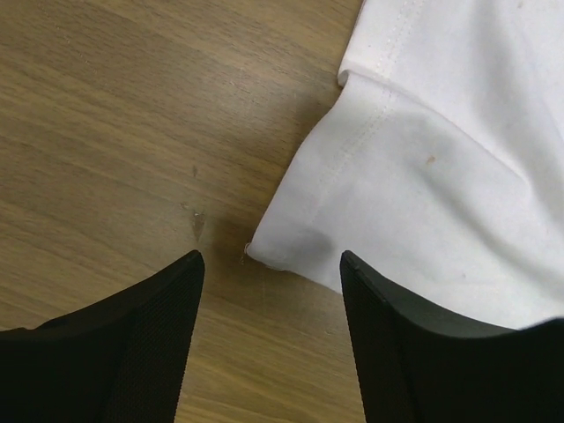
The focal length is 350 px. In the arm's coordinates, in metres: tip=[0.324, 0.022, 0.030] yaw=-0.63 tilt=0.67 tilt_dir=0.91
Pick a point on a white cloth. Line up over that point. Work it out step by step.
White cloth: at (429, 174)
Spot straight below the gripper: (270, 248)
Offset right in the picture ≈ 0.073 m
Offset up in the picture ≈ 0.035 m
Picture right, in the arm's axes = (cos(yaw), sin(yaw)) = (cos(-0.63), sin(-0.63)) = (0.808, -0.589)
Picture up, in the arm's axes = (-sin(yaw), cos(yaw)) = (0.589, 0.808)
Move = offset right * picture right + offset up * picture up = 0.073 * (0.808, -0.589) + 0.035 * (0.589, 0.808) = (0.080, -0.015) m
Target = tip + move = (0.324, 0.022) + (0.080, -0.015) = (0.404, 0.007) m
Length of the move = sqrt(0.080^2 + (-0.015)^2) = 0.081 m
Lined up to begin with (within 0.02 m)? 0.081 >= 0.02, so no
